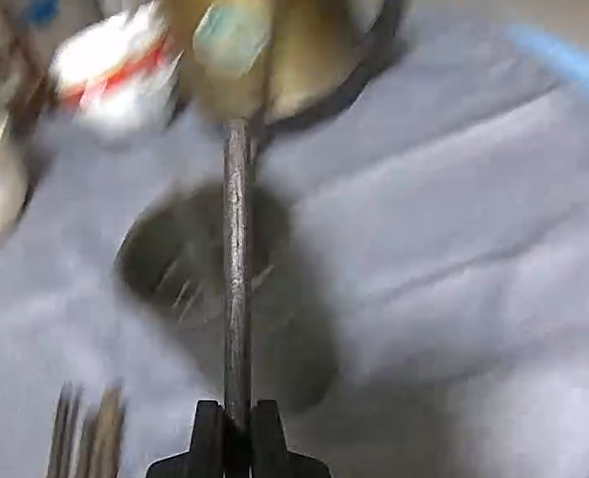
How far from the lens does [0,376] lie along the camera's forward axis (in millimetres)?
315

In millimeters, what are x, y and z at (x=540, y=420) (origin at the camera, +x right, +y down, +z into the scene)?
(112, 78, 203)

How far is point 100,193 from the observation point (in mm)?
444

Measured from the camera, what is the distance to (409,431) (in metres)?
0.219

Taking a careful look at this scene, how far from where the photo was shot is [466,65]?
42.5cm

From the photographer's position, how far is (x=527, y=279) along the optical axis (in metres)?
0.257

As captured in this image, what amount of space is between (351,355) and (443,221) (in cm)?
10.4

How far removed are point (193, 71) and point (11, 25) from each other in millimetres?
1243

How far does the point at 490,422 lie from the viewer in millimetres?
210

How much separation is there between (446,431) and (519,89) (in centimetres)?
28.6

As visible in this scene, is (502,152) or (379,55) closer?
(502,152)

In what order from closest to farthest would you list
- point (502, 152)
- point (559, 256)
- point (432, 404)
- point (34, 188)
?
1. point (432, 404)
2. point (559, 256)
3. point (502, 152)
4. point (34, 188)

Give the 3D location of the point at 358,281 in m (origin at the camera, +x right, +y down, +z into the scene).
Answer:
(0.036, 0.024, 0.290)

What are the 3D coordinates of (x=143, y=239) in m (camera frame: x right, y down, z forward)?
(-0.062, 0.000, 0.208)

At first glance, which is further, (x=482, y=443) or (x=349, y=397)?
(x=349, y=397)

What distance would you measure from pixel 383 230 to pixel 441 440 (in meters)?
0.138

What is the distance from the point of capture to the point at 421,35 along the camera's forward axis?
0.484 m

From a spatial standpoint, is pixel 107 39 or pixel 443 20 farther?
pixel 443 20

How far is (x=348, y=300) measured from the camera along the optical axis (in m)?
0.283

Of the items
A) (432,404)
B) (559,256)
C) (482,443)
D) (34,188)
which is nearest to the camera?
(482,443)

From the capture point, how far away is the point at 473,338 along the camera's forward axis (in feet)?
0.798

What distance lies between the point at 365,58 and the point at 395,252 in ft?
0.630

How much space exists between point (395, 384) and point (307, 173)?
183 mm
